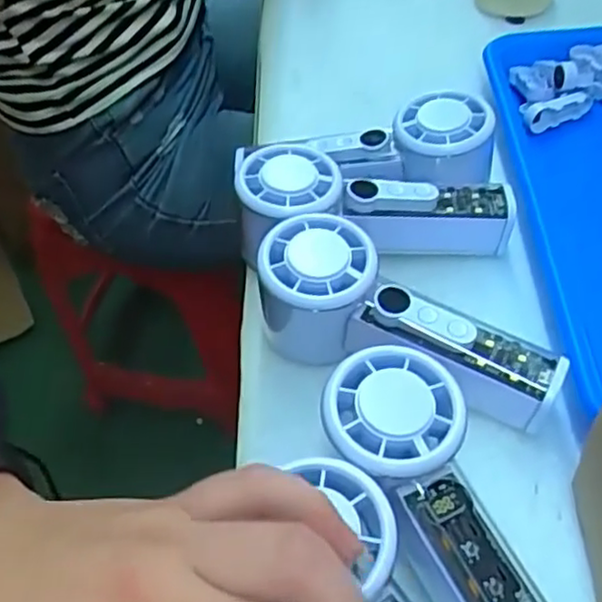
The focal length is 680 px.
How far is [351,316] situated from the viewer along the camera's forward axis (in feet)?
1.065

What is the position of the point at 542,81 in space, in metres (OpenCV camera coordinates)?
(0.169, -0.154, 0.471)

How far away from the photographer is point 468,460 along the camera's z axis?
1.044 ft

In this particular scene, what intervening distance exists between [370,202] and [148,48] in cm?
44.3

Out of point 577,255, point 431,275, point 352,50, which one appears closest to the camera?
point 431,275

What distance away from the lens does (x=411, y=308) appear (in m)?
0.319

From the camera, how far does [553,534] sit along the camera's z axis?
0.969ft

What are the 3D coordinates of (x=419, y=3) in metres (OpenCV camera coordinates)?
(0.116, -0.290, 0.658)

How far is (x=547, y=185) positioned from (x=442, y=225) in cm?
15.1

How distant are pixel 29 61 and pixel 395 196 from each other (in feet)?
1.494

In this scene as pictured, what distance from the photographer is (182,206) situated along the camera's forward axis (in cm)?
75.1

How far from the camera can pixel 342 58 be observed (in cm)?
75.3

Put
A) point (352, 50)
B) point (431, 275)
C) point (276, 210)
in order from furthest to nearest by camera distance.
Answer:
point (352, 50), point (431, 275), point (276, 210)

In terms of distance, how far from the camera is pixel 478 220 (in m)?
0.373

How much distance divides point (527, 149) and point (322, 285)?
0.233m

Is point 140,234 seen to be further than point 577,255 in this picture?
Yes

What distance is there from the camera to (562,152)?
47.0 centimetres

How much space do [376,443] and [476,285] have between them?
0.171 m

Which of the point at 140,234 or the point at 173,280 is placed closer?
the point at 140,234

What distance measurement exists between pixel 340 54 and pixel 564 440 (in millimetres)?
551

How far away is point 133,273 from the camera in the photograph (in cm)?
92.8

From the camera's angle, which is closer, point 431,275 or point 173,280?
point 431,275

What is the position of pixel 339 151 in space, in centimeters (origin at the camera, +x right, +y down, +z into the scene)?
(2.2, -8.8, 39.9)
